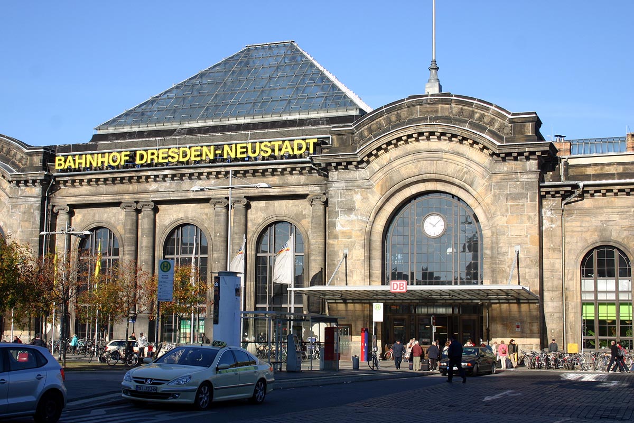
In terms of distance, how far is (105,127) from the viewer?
6197 centimetres

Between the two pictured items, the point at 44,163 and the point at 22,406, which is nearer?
the point at 22,406

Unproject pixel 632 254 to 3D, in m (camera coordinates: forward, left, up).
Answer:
(45.12, -16.95, -2.32)

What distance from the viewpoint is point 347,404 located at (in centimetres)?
2202

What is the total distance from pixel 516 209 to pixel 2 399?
3363cm

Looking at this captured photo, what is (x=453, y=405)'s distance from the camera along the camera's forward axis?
2195 centimetres

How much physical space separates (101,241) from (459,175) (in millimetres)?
24662

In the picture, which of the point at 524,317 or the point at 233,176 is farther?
the point at 233,176

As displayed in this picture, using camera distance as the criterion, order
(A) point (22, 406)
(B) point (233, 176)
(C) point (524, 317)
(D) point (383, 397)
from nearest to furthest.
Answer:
(A) point (22, 406)
(D) point (383, 397)
(C) point (524, 317)
(B) point (233, 176)

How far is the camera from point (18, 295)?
4366cm

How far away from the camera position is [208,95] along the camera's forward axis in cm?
6234

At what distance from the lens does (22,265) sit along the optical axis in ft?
158

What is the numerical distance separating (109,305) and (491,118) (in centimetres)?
2389

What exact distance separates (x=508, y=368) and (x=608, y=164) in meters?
12.9

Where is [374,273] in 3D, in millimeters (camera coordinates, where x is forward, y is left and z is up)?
(47656, -3285, -3525)

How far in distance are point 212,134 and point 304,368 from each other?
21332 mm

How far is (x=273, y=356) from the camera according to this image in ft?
120

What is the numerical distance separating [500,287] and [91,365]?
65.8ft

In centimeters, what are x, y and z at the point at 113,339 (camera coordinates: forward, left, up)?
(5359, 1301, -815)

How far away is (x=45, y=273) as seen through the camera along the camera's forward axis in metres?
45.9

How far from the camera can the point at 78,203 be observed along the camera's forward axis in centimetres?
5584

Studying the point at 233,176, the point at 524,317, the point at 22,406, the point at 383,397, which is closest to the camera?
the point at 22,406
